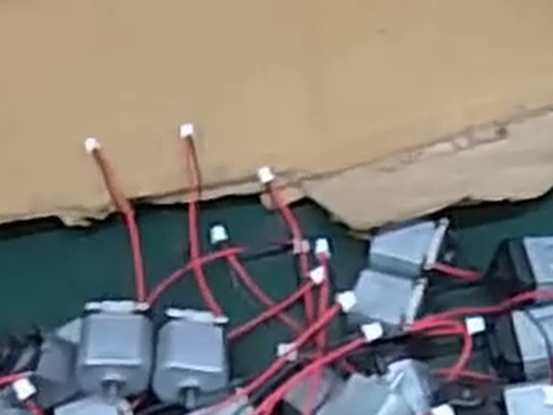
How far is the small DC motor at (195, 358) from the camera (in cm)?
29.1
